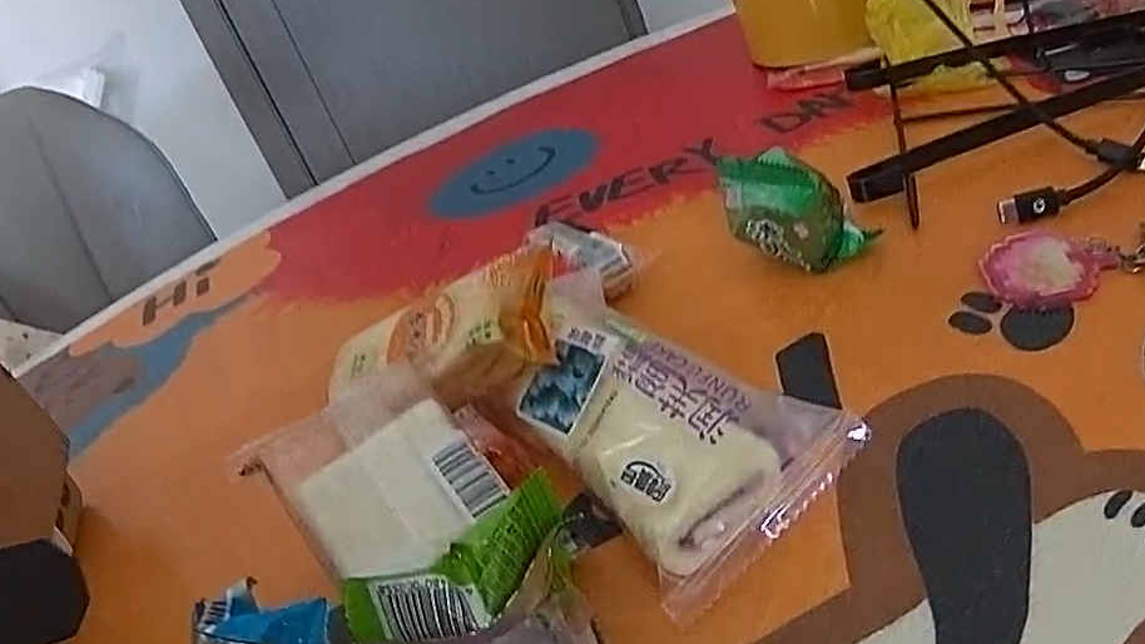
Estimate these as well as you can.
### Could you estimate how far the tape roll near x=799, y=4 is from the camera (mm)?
429

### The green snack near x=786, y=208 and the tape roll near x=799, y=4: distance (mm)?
216

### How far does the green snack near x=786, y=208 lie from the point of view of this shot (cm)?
28.8

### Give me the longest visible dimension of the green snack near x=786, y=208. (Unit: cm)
5.8

